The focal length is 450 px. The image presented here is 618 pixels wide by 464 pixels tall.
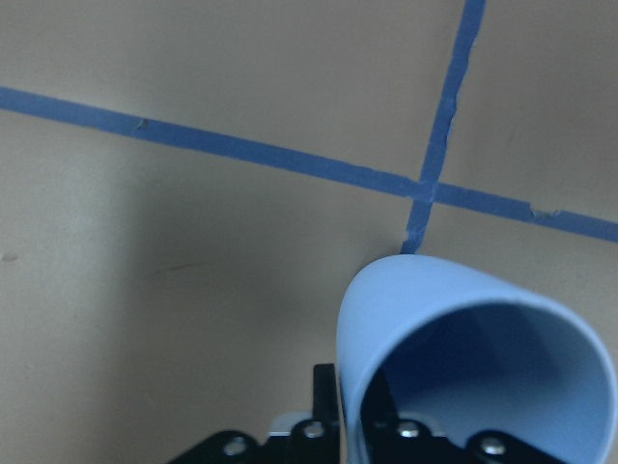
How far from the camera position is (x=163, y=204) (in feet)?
0.705

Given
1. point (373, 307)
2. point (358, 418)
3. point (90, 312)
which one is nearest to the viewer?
point (358, 418)

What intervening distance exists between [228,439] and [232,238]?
124mm

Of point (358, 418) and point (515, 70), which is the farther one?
point (515, 70)

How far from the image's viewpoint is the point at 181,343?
22.6cm

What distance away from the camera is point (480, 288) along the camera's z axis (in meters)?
0.149

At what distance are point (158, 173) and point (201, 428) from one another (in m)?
0.133

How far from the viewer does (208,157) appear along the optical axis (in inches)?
8.38

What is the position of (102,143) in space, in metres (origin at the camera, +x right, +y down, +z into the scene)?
(-0.098, -0.042, 0.209)

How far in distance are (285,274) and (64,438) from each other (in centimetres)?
14.3

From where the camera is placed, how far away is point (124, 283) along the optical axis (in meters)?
0.220

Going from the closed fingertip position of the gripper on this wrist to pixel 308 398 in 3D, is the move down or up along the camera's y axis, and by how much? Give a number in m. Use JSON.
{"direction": "down", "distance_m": 0.029}

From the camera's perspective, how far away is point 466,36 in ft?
0.692

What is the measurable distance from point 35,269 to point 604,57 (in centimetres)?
29.4

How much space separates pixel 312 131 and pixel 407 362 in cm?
12.1

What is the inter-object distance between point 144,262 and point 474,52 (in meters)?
0.188

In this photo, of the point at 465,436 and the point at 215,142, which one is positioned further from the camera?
the point at 215,142

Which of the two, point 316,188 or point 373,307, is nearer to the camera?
point 373,307

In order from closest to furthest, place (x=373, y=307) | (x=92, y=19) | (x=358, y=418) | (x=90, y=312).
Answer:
(x=358, y=418) → (x=373, y=307) → (x=92, y=19) → (x=90, y=312)

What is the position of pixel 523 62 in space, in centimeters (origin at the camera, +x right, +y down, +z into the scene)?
(10.2, -8.2, 21.4)

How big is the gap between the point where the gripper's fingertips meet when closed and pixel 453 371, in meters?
0.065

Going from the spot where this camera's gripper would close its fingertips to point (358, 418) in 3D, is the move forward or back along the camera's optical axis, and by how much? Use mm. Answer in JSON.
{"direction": "back", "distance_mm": 33}

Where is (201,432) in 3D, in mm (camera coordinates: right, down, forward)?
(-58, 104, 234)

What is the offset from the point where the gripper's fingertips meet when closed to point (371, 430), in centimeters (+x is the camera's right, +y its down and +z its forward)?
(0.4, -0.5, -4.1)

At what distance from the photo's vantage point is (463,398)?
0.186 meters

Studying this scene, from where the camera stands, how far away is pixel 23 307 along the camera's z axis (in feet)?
0.718

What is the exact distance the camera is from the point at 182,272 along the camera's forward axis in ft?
0.723
